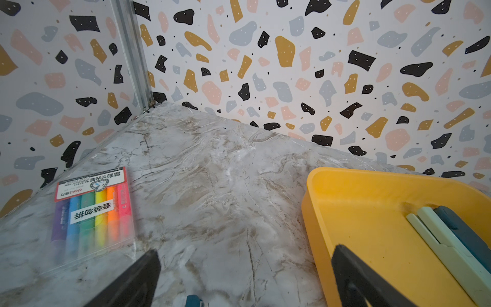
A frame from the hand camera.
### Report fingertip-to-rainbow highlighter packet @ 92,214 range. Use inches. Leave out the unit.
10.1

